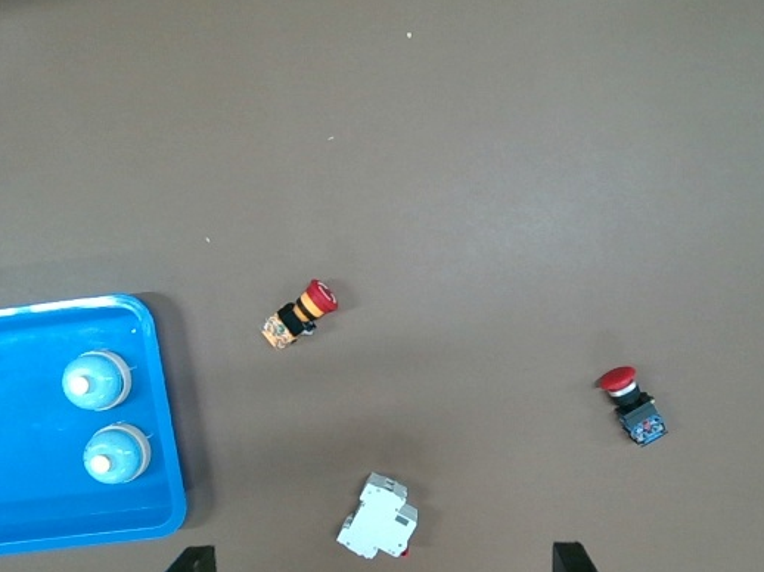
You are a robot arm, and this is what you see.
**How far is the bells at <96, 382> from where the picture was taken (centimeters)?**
58.2 cm

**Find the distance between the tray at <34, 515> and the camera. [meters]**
0.644 m

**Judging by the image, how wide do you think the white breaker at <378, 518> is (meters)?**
0.065 m

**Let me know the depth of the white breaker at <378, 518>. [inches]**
23.4 in

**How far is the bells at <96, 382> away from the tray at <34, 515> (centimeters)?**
19.9 cm

